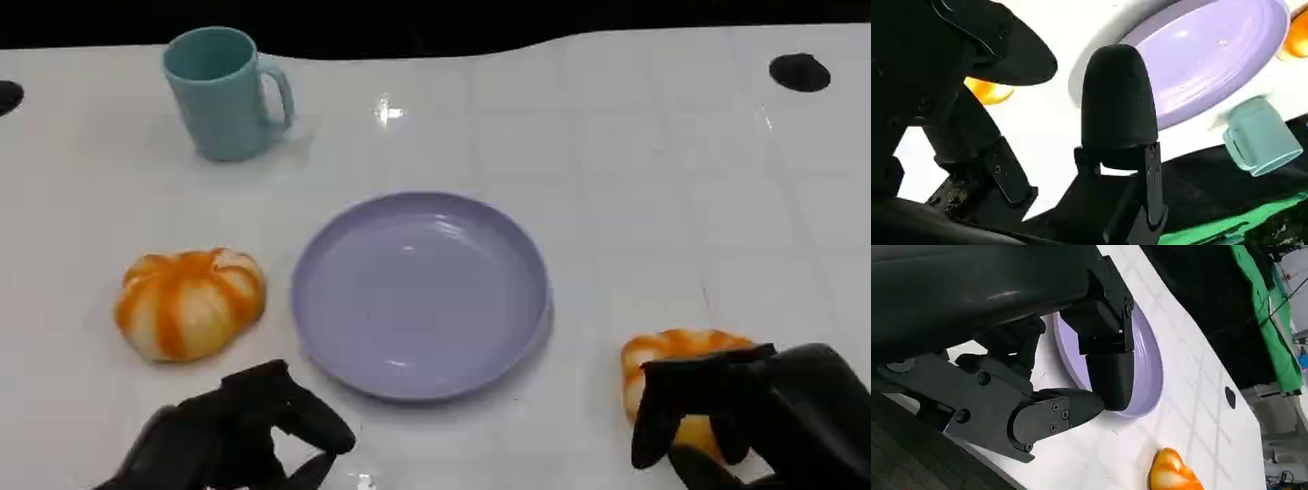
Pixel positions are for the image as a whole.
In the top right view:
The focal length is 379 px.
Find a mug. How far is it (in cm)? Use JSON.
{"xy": [1258, 134], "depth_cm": 51.6}
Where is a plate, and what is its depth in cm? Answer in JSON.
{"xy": [1210, 45], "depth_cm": 34.4}
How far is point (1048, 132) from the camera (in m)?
0.38
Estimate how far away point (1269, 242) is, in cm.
334.8
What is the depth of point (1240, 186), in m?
1.04
